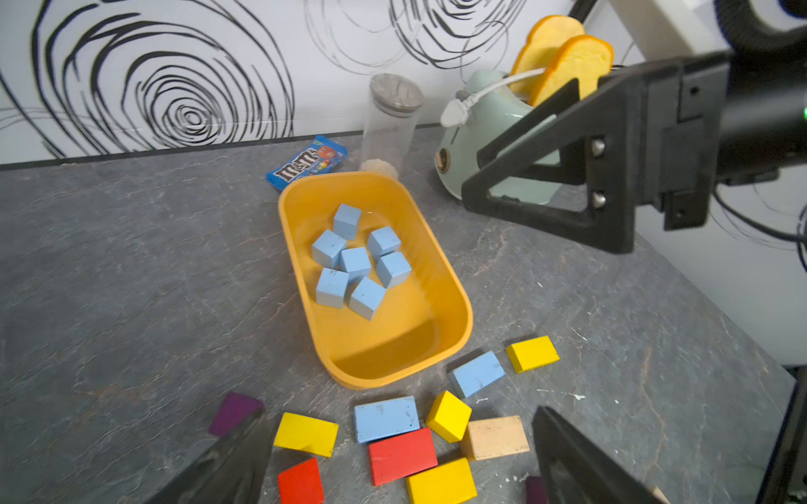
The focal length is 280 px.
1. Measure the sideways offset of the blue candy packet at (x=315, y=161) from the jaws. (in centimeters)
Left: 13.5 centimeters.
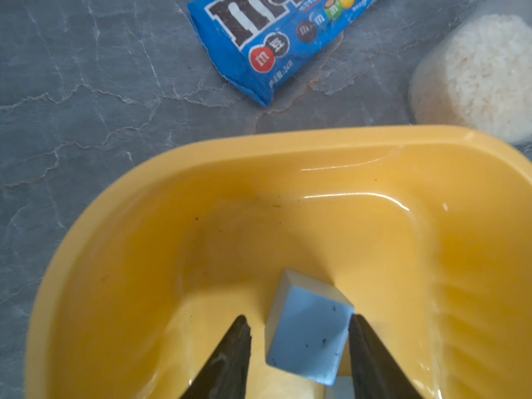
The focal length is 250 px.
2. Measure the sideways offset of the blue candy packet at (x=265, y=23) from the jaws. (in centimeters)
Left: 1.7 centimeters.
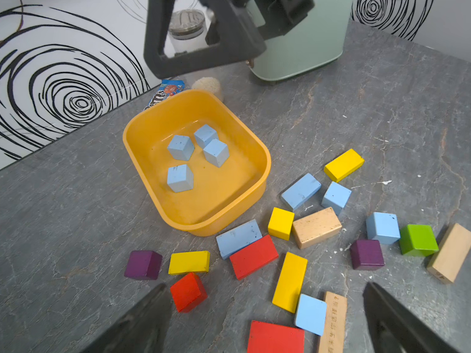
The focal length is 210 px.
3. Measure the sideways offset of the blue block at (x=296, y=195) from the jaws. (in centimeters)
Right: 4.5 centimeters.
